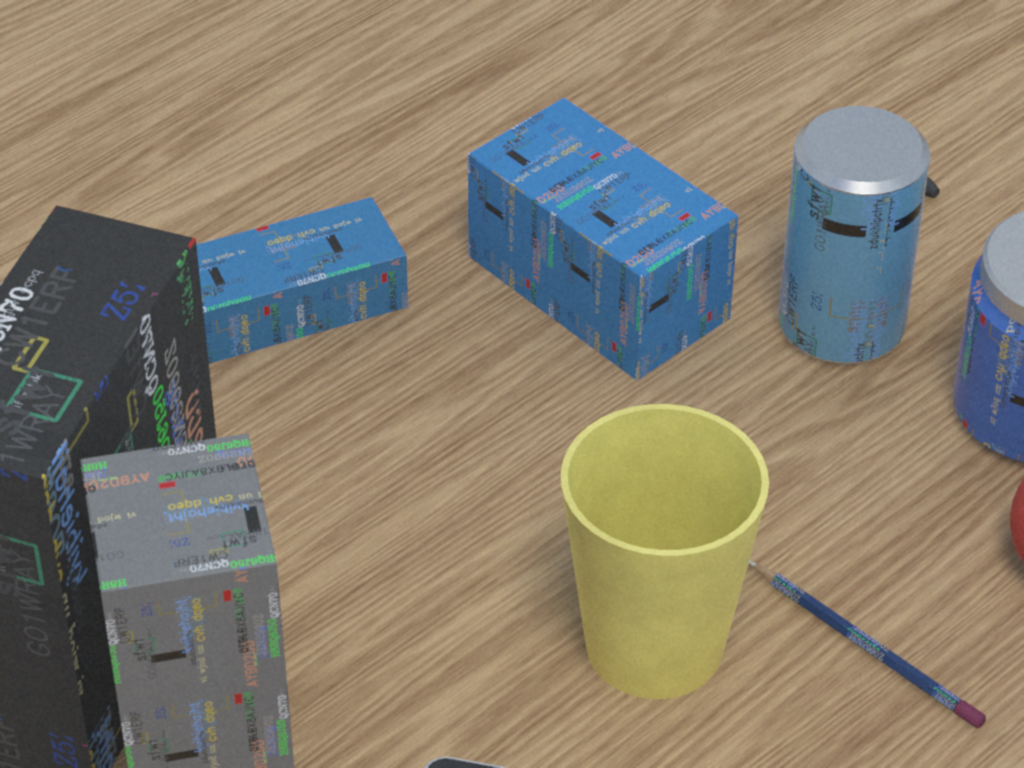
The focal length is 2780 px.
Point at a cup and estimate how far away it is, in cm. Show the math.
Pixel: (661, 504)
Opposite edges: (653, 404), (696, 688)
Size in the image = sqrt((696 - 653)^2 + (688 - 404)^2) = 287 px
True size: about 13.3 cm
Distance from the camera = focal length * true size / size in the image = 2780 * 13.3 / 287 = 128.8 cm
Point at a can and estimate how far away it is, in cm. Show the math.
Pixel: (852, 233)
Opposite edges: (840, 363), (866, 106)
Size in the image = sqrt((866 - 840)^2 + (363 - 106)^2) = 258 px
True size: about 13.3 cm
Distance from the camera = focal length * true size / size in the image = 2780 * 13.3 / 258 = 143.3 cm
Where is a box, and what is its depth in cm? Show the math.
Pixel: (601, 237)
Opposite edges: (481, 146), (722, 323)
Size in the image = sqrt((722 - 481)^2 + (323 - 146)^2) = 299 px
True size: about 15.5 cm
Distance from the camera = focal length * true size / size in the image = 2780 * 15.5 / 299 = 144.1 cm
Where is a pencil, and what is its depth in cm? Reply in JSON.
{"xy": [874, 647], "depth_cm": 127.9}
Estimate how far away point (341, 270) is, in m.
1.415
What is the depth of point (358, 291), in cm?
142.7
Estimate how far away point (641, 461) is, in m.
1.256
